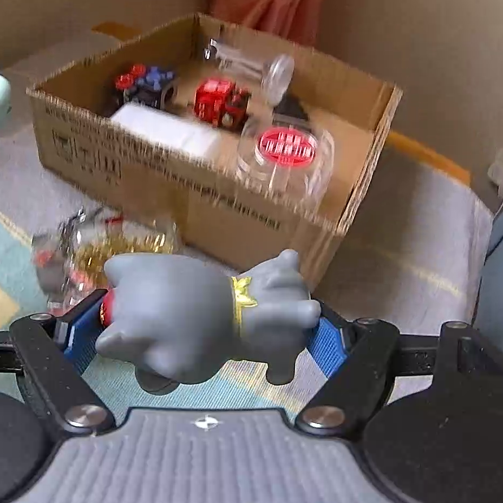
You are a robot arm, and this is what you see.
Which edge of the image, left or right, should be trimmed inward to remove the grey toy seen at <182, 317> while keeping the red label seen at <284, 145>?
left
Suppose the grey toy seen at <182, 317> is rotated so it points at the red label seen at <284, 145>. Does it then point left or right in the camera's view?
right
